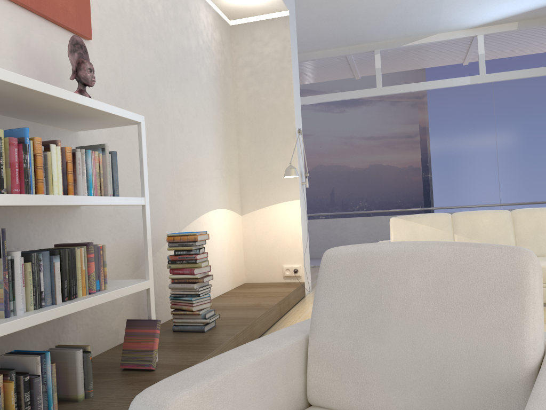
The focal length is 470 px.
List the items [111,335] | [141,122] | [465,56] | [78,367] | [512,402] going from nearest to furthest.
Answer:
[512,402] < [78,367] < [141,122] < [111,335] < [465,56]

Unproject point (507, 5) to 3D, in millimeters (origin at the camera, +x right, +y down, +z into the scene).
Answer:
(3184, -2706, 6425)

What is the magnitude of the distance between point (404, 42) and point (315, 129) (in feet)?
17.7

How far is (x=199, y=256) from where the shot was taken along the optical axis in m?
3.35

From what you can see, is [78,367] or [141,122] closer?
[78,367]

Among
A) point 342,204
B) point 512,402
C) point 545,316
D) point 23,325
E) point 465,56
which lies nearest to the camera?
point 512,402

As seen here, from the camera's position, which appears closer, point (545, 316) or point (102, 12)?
point (102, 12)

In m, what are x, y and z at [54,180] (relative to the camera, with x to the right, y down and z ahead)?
(-0.96, -0.11, 2.06)

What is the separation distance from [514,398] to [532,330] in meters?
0.17

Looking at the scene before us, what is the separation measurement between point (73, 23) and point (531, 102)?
658cm

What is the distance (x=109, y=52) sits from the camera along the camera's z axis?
318 cm

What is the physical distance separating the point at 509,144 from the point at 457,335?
6770 millimetres

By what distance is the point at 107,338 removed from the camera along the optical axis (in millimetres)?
2988

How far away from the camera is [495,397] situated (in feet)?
3.71

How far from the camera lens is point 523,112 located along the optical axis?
706cm

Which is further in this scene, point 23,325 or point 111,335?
point 111,335

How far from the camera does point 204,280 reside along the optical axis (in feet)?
10.9

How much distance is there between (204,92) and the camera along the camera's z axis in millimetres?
4693

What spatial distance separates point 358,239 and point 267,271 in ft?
12.3

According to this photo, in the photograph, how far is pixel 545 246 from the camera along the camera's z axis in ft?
15.2

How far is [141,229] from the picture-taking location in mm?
3432

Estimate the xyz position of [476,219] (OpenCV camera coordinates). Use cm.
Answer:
(211, 15, 490)

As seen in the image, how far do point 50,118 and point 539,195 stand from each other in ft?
22.5
